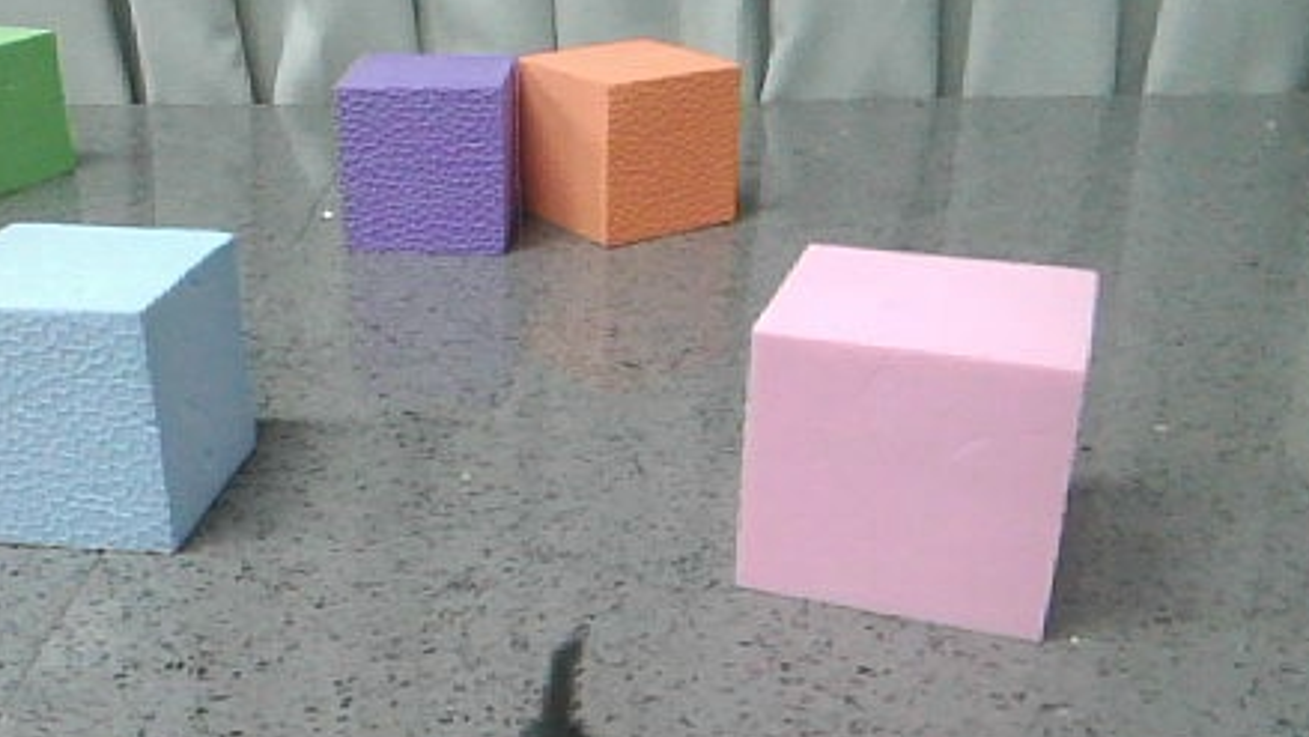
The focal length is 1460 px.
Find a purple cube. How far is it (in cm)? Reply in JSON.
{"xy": [424, 117], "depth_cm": 51.3}
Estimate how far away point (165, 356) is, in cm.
32.7
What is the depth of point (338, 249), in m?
0.542
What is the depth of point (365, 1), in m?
0.738
